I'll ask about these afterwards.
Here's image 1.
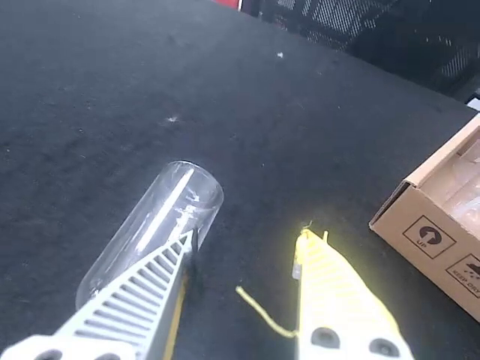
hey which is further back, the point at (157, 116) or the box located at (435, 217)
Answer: The more distant is the point at (157, 116).
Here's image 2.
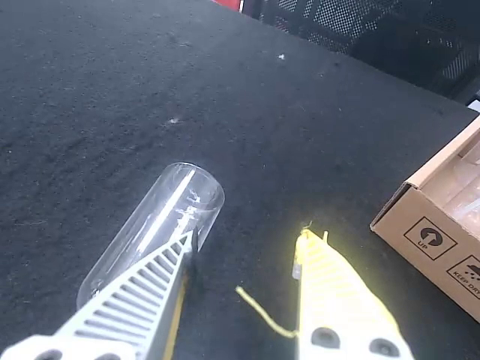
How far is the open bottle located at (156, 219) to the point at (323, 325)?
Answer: They're about 142 millimeters apart.
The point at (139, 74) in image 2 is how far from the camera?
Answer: Roughly 296 millimeters.
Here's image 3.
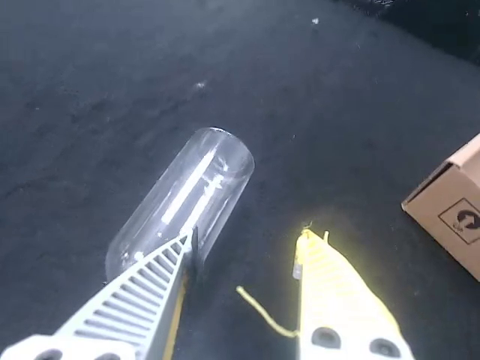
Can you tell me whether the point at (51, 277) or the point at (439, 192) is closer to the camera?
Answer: The point at (51, 277), by the look of it.
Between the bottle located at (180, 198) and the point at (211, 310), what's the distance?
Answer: About 60 millimeters.
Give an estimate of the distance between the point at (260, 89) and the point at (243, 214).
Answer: It comes to 113 millimeters.
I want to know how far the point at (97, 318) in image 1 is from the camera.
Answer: It's about 85 millimeters away.
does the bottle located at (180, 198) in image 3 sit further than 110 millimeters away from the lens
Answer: yes
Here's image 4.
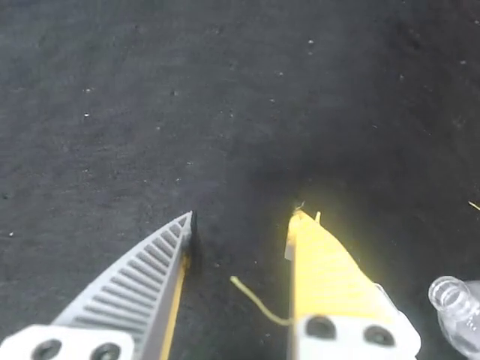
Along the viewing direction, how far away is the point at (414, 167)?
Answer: I'd say 170 millimeters.
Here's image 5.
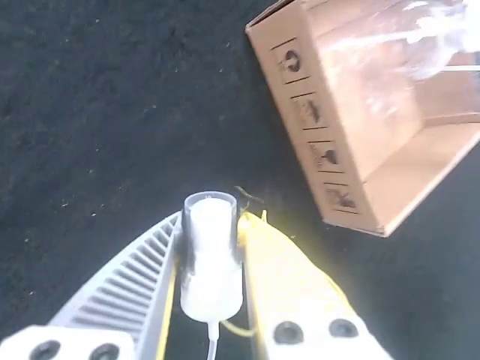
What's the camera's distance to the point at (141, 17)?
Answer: The depth is 193 millimeters.
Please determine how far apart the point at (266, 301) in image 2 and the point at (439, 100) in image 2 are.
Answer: Looks like 296 millimeters.
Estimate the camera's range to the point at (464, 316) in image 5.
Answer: It's 355 millimeters away.
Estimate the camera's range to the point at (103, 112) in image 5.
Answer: It's 183 millimeters away.
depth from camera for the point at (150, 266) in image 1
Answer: It's roughly 109 millimeters from the lens.
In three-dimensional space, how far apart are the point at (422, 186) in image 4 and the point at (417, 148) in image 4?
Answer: Roughly 20 millimeters.
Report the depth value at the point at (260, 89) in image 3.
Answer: 269 millimeters, roughly.
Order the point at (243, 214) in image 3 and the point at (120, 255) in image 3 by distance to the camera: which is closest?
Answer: The point at (120, 255) in image 3.
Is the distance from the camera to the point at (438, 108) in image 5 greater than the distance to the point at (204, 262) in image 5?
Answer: yes
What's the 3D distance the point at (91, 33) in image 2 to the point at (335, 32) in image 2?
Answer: Best guess: 414 millimeters.
